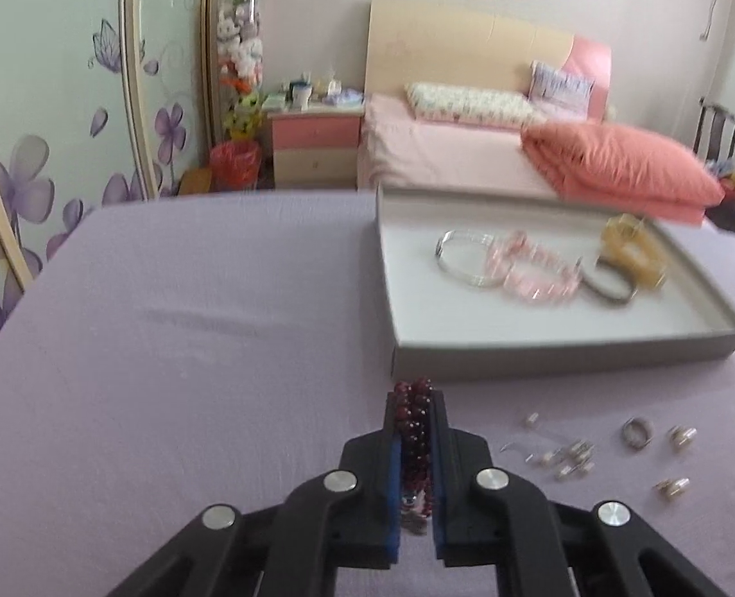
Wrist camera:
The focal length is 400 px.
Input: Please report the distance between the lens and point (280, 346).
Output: The camera is 25.4 cm from point (280, 346).
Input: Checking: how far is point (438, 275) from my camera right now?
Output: The depth is 31.4 cm.
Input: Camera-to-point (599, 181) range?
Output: Point (599, 181) sits about 104.5 cm away.
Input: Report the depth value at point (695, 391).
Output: About 22.3 cm.
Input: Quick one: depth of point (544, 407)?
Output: I'd estimate 22.0 cm.
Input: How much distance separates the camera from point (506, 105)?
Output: Estimated at 170.1 cm.
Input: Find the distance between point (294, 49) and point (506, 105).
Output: That's roughly 115.8 cm.
